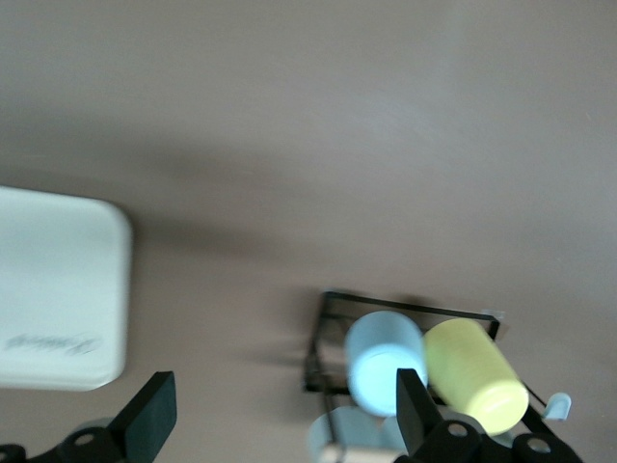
| side offset the yellow cup | 15 cm right. |
| the yellow cup depth | 32 cm. |
